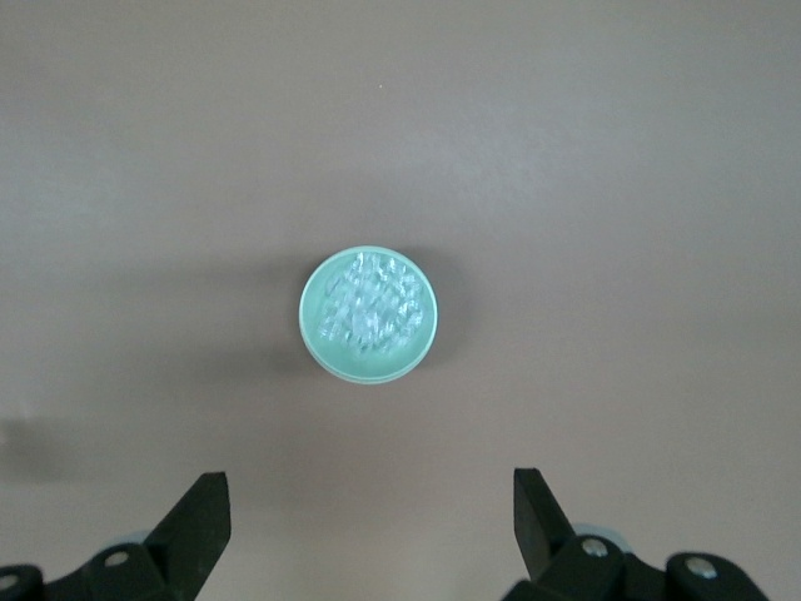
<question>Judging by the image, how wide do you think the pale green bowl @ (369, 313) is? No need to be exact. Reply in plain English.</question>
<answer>The pale green bowl @ (369, 313) is roughly 0.14m across.</answer>
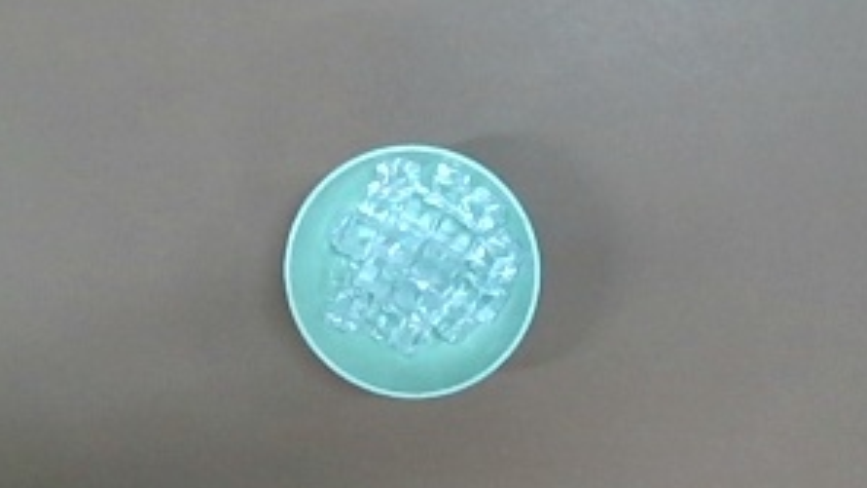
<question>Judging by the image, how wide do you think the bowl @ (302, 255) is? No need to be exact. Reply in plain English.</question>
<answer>The bowl @ (302, 255) is roughly 0.14m across.</answer>
